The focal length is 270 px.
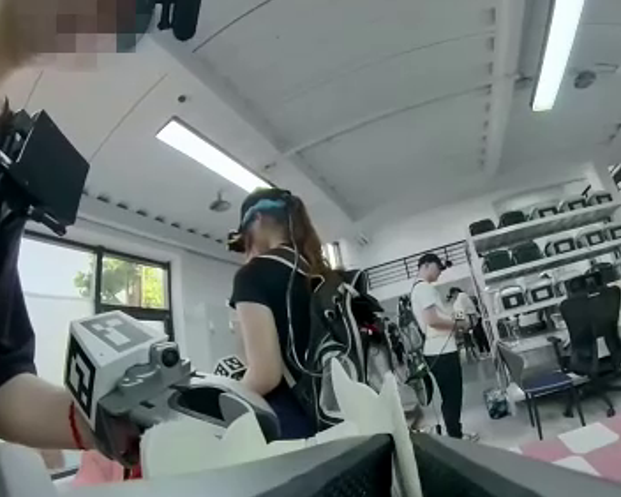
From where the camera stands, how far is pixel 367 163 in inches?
114.60

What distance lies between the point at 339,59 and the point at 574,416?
131.02 inches

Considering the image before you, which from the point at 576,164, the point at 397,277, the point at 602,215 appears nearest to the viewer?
the point at 602,215

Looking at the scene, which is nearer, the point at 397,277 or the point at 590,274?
the point at 590,274

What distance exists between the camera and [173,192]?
9.651ft

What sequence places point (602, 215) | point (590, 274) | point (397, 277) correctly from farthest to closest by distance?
1. point (397, 277)
2. point (602, 215)
3. point (590, 274)

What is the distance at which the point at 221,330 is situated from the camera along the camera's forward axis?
10.232ft

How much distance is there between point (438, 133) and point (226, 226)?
2.847m

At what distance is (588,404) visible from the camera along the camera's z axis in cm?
116.2

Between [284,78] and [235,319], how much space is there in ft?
8.650

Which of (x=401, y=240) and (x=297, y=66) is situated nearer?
(x=297, y=66)

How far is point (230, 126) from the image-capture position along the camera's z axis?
7.439ft

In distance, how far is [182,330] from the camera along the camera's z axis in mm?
3206

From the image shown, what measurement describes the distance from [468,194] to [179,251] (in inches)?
152.88

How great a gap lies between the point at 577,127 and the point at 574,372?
290.5 cm

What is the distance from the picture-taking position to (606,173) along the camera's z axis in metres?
2.102

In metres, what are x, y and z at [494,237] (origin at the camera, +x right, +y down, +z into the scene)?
(1.848, -0.190, 2.313)

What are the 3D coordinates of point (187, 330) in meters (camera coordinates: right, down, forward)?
(-1.479, 0.898, 3.111)

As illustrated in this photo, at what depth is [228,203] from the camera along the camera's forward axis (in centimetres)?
263.7

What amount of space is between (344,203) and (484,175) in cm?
190.2

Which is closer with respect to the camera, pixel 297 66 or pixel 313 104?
pixel 297 66

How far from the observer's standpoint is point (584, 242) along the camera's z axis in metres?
1.846

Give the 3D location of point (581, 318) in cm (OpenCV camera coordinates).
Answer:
(193.6, 43.4, 123.3)
